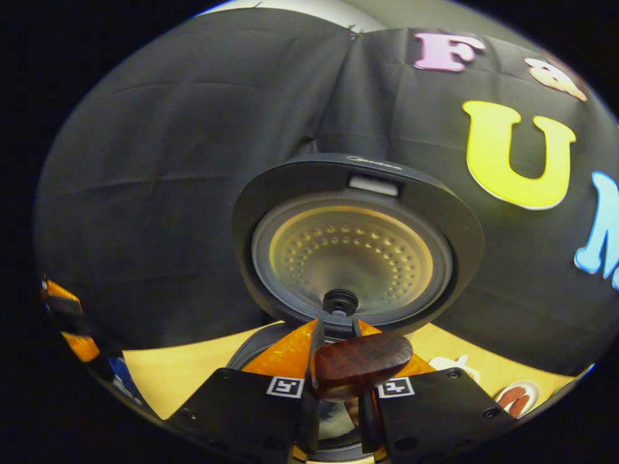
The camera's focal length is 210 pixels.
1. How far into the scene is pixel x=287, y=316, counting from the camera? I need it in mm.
About 212 millimetres from the camera.
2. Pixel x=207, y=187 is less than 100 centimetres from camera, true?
yes
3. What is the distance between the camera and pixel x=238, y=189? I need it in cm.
85.9 centimetres from the camera.
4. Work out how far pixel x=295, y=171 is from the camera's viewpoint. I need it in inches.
It's 4.9 inches away.
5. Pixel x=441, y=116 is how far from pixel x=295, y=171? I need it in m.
Around 0.601 metres.
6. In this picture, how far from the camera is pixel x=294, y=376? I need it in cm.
Roughly 7.3 centimetres from the viewpoint.
